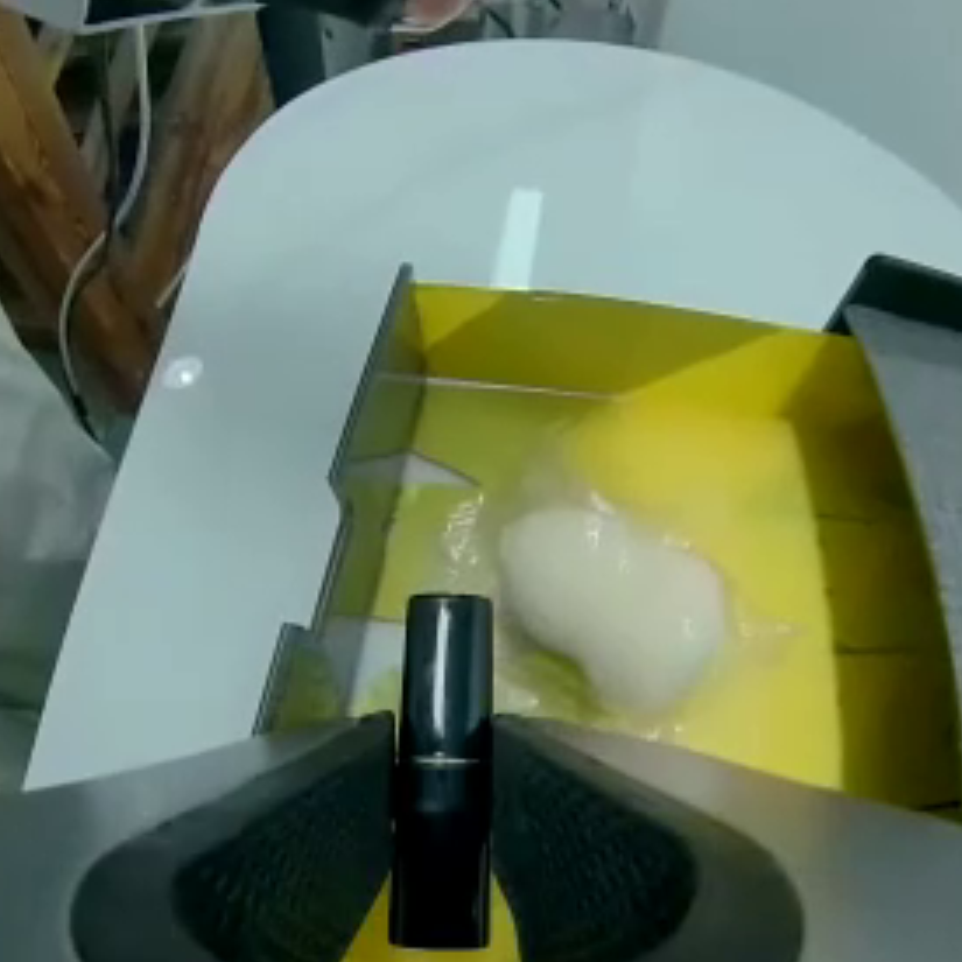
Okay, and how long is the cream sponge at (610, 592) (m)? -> 0.057
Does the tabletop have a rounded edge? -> Yes, the far edge of the tabletop is curved.
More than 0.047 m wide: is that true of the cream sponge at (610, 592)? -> no
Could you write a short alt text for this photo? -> A gripper holds a shiny black tube over an open yellow-lined box on a white table, with a pale, rounded item inside.
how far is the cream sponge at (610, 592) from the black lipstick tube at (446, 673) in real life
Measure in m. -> 0.042
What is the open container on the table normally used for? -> Holding or storing things
